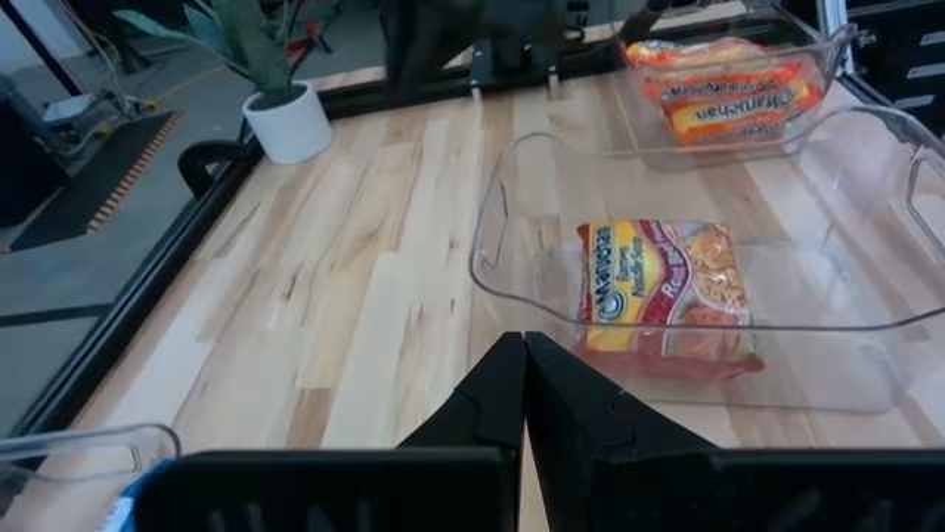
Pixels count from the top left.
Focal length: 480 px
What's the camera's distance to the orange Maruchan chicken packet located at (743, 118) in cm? Close to 44.9 centimeters.
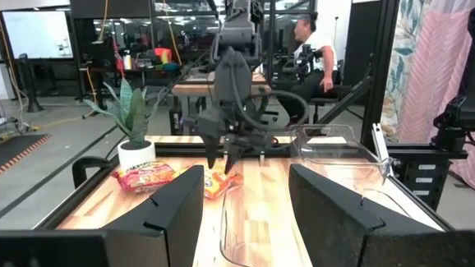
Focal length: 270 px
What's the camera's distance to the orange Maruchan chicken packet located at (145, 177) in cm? Close to 64.6 centimeters.
